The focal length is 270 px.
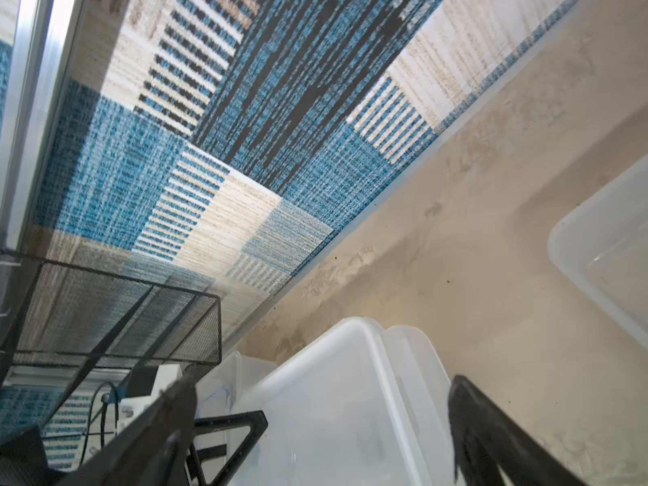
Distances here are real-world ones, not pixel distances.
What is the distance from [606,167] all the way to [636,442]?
0.645ft

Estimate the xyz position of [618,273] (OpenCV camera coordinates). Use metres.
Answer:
(0.225, 0.022, 0.212)

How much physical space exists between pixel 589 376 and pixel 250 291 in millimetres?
523

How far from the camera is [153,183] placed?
0.390 meters

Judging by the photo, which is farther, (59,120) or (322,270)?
(322,270)

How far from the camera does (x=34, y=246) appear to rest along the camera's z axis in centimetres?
41.5

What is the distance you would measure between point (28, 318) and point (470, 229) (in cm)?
76.3

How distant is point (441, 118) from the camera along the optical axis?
40.2 centimetres

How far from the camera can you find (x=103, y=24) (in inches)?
10.46

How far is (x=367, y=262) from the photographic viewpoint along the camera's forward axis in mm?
410

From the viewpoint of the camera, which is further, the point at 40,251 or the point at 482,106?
the point at 40,251

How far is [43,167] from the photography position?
326 millimetres

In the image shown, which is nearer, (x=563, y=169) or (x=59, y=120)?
(x=563, y=169)

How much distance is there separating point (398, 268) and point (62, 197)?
467 millimetres

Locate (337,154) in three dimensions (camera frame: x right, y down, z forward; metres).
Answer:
(0.020, -0.124, 0.414)

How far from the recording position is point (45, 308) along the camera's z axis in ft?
1.664

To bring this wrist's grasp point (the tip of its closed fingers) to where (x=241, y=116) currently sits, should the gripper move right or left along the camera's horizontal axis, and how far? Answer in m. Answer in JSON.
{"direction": "left", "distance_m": 0.106}

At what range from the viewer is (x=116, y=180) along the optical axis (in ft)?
1.232

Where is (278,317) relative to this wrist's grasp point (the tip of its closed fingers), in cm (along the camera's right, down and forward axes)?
(-8.9, 8.6, 44.1)

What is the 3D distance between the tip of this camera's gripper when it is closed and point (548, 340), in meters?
0.230

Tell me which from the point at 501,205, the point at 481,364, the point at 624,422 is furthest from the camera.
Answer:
the point at 501,205

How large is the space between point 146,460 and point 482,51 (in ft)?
1.538

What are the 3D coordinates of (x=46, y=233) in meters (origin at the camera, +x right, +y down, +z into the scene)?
(-0.415, -0.012, 0.406)

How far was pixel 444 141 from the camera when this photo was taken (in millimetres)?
380

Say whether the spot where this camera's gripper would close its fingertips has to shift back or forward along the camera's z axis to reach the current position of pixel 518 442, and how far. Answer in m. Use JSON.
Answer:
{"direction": "back", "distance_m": 0.027}

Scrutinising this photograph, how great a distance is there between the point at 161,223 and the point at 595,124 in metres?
0.552

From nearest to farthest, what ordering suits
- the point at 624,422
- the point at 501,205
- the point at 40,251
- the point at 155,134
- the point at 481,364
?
the point at 624,422, the point at 481,364, the point at 501,205, the point at 155,134, the point at 40,251
